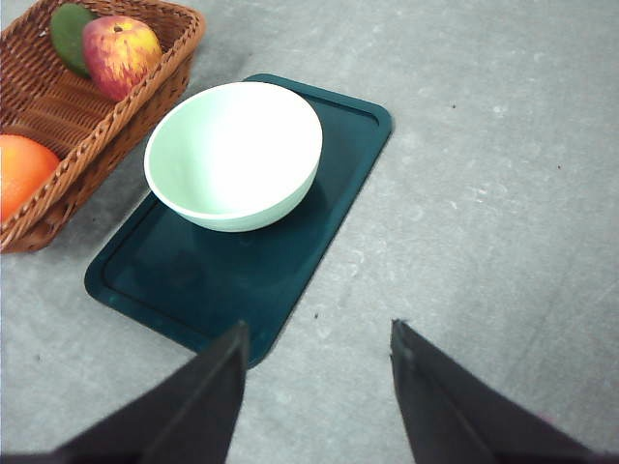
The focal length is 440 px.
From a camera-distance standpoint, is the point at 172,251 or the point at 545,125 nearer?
the point at 172,251

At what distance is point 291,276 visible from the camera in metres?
0.33

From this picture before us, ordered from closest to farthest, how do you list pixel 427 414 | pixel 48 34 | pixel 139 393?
1. pixel 427 414
2. pixel 139 393
3. pixel 48 34

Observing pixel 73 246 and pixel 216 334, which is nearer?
pixel 216 334

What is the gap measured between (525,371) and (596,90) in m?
0.28

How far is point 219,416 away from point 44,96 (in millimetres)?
473

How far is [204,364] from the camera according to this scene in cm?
9.7

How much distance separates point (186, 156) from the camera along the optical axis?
0.36 m

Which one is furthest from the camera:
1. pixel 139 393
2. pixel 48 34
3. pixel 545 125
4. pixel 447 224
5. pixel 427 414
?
pixel 48 34

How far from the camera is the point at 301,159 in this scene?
0.35 metres

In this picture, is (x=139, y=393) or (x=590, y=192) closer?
(x=139, y=393)

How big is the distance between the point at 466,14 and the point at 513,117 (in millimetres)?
156

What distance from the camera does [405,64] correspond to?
0.45m

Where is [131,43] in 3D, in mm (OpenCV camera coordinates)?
(-163, -163, 384)

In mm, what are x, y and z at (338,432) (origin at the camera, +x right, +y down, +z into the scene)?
(13, 128, 279)

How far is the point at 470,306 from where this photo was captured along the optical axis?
31.2 centimetres

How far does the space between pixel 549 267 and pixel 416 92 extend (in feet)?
0.68

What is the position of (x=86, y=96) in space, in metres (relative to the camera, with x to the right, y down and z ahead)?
(-0.237, -0.138, 0.450)

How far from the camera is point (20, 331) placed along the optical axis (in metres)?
0.33

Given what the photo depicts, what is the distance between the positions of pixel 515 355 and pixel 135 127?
360mm

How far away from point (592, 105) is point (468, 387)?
404 mm

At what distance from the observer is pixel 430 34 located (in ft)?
1.53

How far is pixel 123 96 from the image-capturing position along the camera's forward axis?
39.9cm
